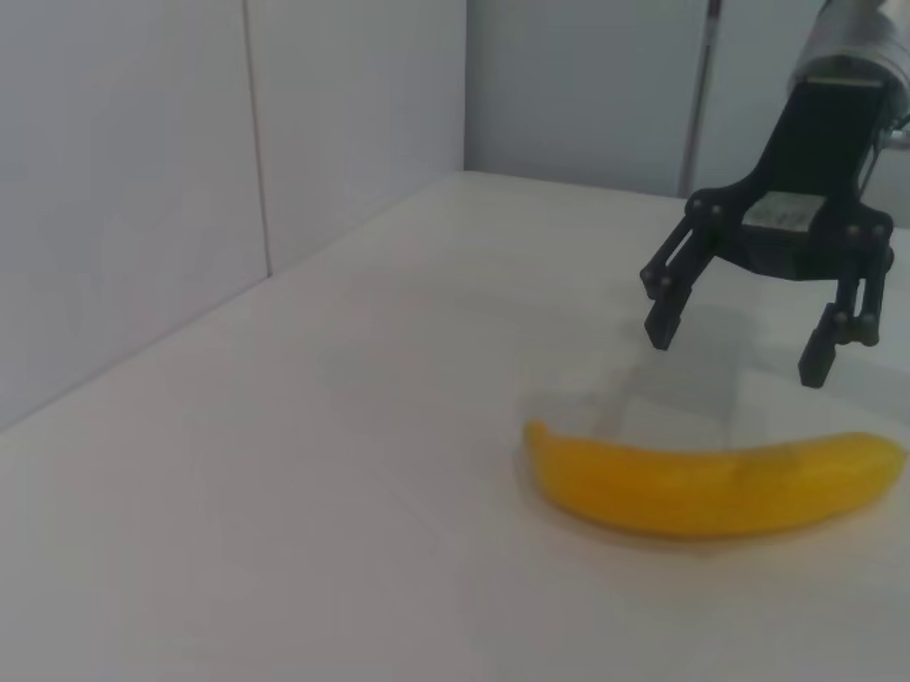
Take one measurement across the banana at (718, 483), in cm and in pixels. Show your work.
Real span ≈ 16.6 cm
Endpoints: (535, 478), (887, 489)
Span in the image = √((887 − 535)² + (489 − 478)²) = 352 px
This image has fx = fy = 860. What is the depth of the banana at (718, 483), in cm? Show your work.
Distance = focal length × real span / span in the image = 860 × 16.6 / 352 = 40.6 cm
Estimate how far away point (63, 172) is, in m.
0.452
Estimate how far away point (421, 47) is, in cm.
79.2
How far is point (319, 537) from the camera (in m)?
0.389
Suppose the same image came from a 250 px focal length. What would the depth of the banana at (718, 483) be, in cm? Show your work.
Distance = focal length × real span / span in the image = 250 × 16.6 / 352 = 11.8 cm
